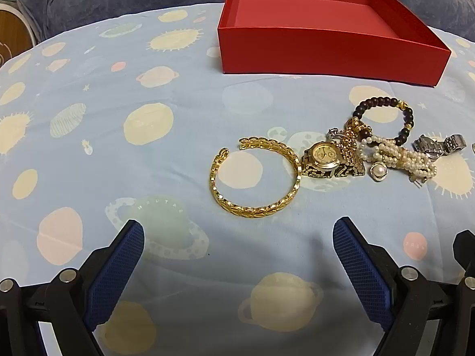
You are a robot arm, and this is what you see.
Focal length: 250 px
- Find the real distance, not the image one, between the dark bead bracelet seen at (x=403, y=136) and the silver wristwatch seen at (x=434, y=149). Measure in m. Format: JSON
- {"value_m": 0.031}
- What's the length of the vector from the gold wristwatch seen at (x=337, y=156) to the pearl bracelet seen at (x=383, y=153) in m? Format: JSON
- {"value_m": 0.038}
